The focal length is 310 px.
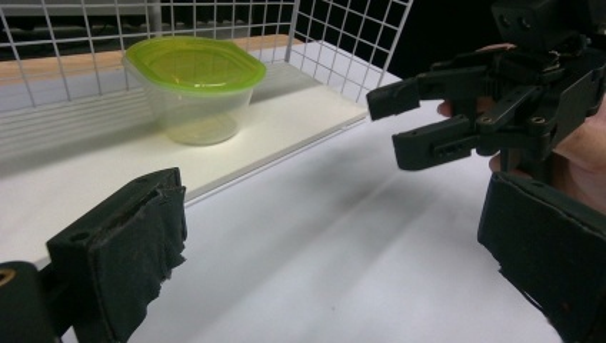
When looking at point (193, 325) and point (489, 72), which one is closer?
point (193, 325)

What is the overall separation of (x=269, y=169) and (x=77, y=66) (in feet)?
0.922

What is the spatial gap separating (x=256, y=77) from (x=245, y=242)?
0.133 meters

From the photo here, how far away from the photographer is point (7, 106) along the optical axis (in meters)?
0.257

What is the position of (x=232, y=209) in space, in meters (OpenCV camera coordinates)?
(-0.056, 0.030, 0.245)

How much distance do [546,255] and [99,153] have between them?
272 mm

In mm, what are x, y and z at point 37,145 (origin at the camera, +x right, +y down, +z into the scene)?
(-198, -20, 230)

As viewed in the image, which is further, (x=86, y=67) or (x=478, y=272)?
(x=86, y=67)

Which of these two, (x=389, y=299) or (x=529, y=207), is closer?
(x=529, y=207)

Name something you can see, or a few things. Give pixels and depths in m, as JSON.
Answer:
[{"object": "green lid", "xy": [193, 86], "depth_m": 0.223}]

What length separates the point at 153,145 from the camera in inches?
10.20

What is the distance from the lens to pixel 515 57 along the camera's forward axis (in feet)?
0.657

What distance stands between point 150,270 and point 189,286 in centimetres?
13.2

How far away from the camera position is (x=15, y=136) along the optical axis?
0.231 meters

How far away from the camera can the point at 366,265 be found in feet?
0.763

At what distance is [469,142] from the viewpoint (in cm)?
16.6

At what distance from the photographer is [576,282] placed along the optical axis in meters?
0.064

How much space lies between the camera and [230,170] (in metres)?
0.258
